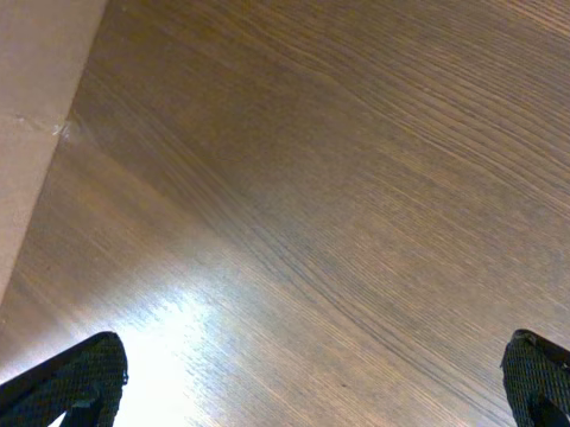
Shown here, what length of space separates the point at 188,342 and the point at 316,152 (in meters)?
0.24

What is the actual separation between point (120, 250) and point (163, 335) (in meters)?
0.10

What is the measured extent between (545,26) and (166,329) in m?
0.44

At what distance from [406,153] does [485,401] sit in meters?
0.21

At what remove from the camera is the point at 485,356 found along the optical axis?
289 millimetres

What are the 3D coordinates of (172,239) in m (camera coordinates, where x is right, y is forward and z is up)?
(-0.115, 0.411, -0.026)

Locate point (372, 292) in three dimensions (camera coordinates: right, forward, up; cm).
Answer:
(7.5, 32.5, -6.8)

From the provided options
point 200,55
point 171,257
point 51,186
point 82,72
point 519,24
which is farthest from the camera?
point 51,186

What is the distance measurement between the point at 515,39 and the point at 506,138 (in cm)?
7.2

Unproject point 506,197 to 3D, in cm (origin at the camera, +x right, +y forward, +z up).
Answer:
(16.7, 27.6, 1.2)

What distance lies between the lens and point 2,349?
547 millimetres

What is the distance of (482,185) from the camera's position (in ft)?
0.93

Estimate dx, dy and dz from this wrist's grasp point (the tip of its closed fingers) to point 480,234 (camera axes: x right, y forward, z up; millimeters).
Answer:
(143, 190, 18)

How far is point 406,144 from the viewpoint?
0.30 metres

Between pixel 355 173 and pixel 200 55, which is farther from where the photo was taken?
pixel 200 55

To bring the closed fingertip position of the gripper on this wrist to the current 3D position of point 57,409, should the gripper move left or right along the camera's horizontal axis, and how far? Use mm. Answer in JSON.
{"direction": "left", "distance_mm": 50}

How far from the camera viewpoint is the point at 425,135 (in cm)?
29.8

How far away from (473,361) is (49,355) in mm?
498

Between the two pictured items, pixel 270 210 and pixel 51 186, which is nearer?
pixel 270 210

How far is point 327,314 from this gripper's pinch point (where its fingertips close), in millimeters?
257

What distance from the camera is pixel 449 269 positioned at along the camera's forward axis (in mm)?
297

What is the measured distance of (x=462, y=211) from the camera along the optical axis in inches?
11.40

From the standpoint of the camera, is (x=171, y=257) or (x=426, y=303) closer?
(x=426, y=303)

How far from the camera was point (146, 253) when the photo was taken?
0.43 meters

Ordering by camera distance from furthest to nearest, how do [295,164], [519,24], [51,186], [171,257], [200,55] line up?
[51,186] > [171,257] > [200,55] > [295,164] > [519,24]

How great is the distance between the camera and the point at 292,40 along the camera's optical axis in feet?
1.12

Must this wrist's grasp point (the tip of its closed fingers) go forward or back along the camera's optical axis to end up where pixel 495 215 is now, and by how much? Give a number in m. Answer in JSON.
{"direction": "forward", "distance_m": 0.185}
